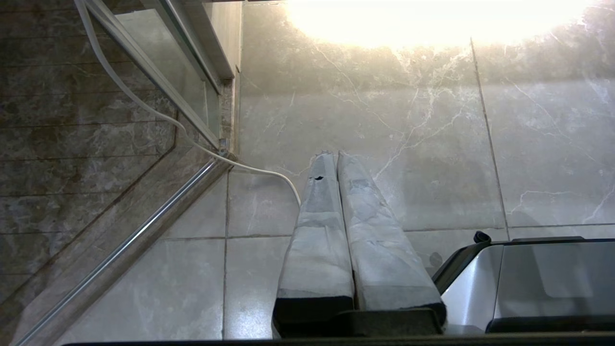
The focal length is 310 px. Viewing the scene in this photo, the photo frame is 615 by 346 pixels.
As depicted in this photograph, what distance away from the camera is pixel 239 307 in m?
0.608

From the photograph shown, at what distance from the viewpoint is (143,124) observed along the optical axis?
27.22 inches

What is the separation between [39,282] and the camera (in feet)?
2.014

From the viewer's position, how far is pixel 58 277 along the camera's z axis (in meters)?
0.612

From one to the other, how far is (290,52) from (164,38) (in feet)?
1.171

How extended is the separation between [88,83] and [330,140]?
1.872ft

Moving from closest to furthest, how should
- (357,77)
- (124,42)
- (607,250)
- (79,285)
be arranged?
(124,42) < (607,250) < (79,285) < (357,77)

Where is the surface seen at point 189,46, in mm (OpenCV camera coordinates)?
(-190, -219, 521)

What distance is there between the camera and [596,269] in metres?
0.382

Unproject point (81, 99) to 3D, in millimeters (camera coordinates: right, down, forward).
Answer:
(-501, -179, 712)

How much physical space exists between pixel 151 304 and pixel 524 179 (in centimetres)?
79.9

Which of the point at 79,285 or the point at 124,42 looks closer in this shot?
the point at 124,42

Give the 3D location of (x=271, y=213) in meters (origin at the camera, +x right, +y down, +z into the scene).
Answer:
(-0.068, 0.071, 0.652)

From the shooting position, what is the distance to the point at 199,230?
0.646m

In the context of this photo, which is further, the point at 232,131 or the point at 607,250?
the point at 232,131

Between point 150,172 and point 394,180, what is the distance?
513 millimetres

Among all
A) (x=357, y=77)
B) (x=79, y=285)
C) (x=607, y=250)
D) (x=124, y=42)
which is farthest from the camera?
(x=357, y=77)

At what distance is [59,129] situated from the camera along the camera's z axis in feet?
2.276

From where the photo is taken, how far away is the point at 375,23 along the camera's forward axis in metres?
0.757

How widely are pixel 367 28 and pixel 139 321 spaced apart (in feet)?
2.645

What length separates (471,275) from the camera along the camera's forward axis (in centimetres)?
38.5

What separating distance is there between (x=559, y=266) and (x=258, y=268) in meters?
0.478

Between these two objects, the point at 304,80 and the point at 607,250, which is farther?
the point at 304,80
